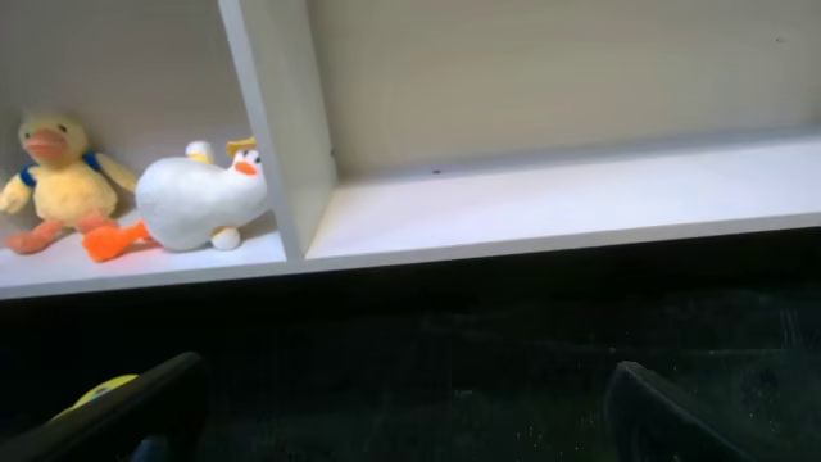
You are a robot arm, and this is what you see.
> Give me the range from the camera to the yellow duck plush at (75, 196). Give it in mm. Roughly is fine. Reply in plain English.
The depth is 397 mm.
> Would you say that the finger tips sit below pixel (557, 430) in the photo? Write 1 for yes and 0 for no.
0.
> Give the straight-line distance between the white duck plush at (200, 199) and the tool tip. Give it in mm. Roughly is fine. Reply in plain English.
283 mm, roughly.
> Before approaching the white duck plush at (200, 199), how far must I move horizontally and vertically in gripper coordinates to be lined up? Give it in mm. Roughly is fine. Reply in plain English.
The gripper should go 165 mm left and 56 mm down.
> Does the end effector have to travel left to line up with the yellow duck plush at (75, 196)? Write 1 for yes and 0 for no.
1
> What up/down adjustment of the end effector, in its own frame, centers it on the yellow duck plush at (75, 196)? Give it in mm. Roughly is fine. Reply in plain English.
Go 83 mm down.
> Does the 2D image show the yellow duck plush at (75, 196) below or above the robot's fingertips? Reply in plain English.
In the 2D image, the yellow duck plush at (75, 196) is above the robot's fingertips.
